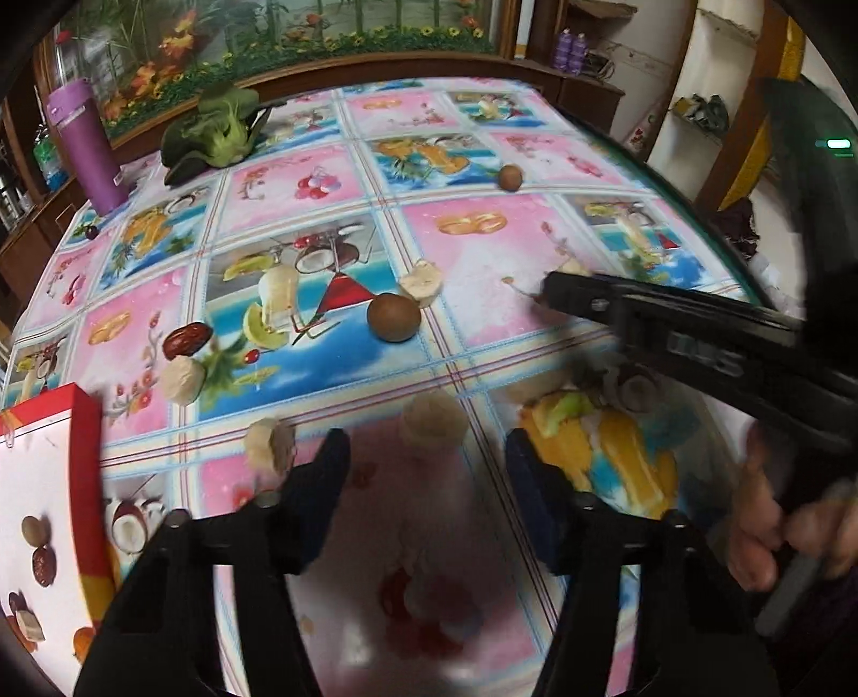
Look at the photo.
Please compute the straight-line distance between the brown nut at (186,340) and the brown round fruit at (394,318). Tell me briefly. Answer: Best guess: 11.9 centimeters.
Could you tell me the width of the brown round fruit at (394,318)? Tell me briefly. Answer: Something like 2.6 centimeters.
